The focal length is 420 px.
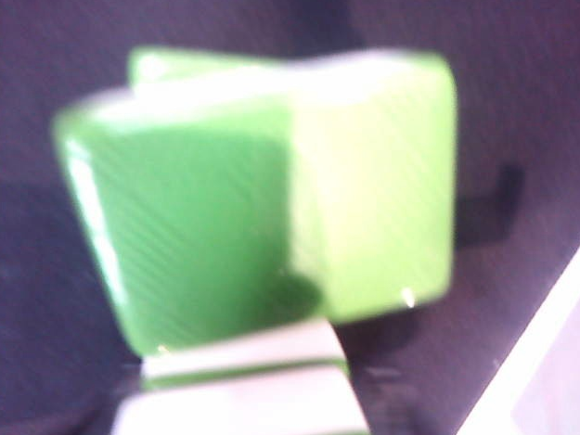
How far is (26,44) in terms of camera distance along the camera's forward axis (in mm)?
77

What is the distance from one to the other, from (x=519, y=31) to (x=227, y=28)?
6.4 cm

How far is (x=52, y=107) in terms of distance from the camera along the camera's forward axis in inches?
3.22

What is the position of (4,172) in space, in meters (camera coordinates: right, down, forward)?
(-0.057, -0.009, 0.084)

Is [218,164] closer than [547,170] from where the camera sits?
Yes

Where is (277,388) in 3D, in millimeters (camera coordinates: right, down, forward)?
(-2, 31, 76)

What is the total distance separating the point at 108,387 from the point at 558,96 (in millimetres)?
123

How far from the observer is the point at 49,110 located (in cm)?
8.2

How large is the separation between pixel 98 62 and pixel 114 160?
4.2cm

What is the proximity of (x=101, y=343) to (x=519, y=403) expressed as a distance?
0.136 m

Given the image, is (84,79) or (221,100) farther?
(84,79)

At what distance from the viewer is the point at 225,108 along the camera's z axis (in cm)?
4.9

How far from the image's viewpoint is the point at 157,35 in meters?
0.080

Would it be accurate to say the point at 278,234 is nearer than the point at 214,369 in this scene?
Yes

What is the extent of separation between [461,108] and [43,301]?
10.5cm

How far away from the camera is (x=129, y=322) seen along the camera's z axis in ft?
0.184

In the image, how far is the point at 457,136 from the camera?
10.1cm

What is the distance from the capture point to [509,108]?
0.100 metres

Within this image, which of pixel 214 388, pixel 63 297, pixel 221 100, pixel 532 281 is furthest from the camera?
pixel 532 281

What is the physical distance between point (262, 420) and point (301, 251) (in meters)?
0.033

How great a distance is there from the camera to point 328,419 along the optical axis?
0.228ft

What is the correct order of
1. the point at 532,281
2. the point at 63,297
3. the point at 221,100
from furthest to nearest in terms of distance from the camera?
the point at 532,281, the point at 63,297, the point at 221,100

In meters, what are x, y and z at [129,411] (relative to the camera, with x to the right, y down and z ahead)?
(-0.027, 0.033, 0.072)
